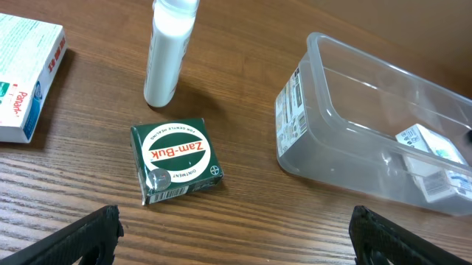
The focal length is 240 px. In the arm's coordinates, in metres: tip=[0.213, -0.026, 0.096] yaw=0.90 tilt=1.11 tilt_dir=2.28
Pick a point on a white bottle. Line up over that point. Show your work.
White bottle: pixel (174, 11)
Where the gripper would land: (182, 257)
Error right in the image ≈ -0.046 m
Error up in the image ≈ 0.148 m
Image right, in the arm's axes = (cos(yaw), sin(yaw)) = (cos(0.90), sin(0.90)) = (0.622, 0.783)
Image up, in the arm's axes = (-sin(yaw), cos(yaw)) = (-0.783, 0.622)
Move = error right · image right + error up · image up = -0.046 · (0.622, 0.783) + 0.148 · (-0.783, 0.622) = (-0.144, 0.056) m
New position = tip + move = (0.213, -0.026) + (-0.144, 0.056) = (0.069, 0.030) m
Length of the move = √((-0.144)² + 0.056²) = 0.155 m
Lined up to begin with (within 0.02 m)? 0.155 ≥ 0.02, so no
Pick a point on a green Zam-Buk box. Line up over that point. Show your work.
Green Zam-Buk box: pixel (178, 165)
Where the gripper would land: (182, 257)
Error right in the image ≈ -0.016 m
Error up in the image ≈ 0.061 m
Image right, in the arm's axes = (cos(yaw), sin(yaw)) = (cos(0.90), sin(0.90)) = (0.622, 0.783)
Image up, in the arm's axes = (-sin(yaw), cos(yaw)) = (-0.783, 0.622)
Move = error right · image right + error up · image up = -0.016 · (0.622, 0.783) + 0.061 · (-0.783, 0.622) = (-0.058, 0.025) m
New position = tip + move = (0.213, -0.026) + (-0.058, 0.025) = (0.155, -0.001) m
Length of the move = √((-0.058)² + 0.025²) = 0.063 m
Lined up to begin with (within 0.02 m)? 0.063 ≥ 0.02, so no
